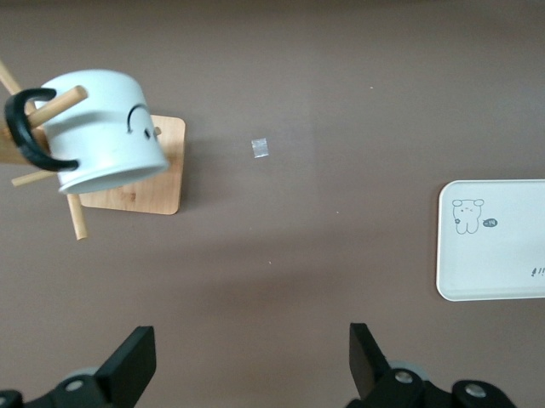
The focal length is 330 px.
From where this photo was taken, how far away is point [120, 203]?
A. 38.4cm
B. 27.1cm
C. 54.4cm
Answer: C
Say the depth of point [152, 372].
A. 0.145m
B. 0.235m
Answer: A
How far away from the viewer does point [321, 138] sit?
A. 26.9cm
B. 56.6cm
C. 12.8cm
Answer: B
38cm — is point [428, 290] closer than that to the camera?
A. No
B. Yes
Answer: A
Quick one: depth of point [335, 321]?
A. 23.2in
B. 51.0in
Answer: A
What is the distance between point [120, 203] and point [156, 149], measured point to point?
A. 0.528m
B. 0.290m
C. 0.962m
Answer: B
